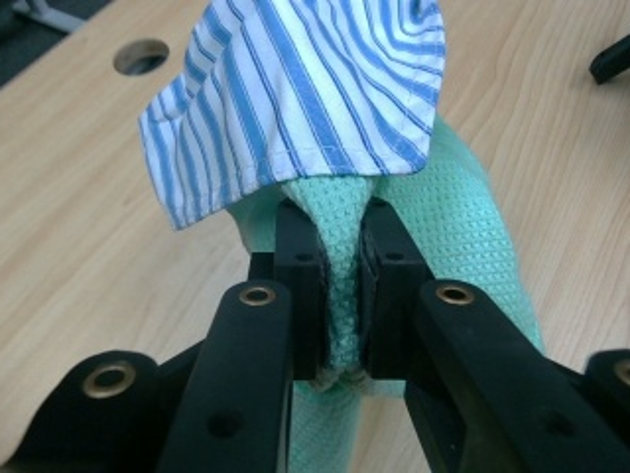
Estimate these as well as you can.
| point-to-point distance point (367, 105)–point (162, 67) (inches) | 12 |
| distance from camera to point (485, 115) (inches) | 12 |
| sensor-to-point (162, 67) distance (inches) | 14 |
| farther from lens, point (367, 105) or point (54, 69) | point (54, 69) |
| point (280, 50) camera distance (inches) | 4 |
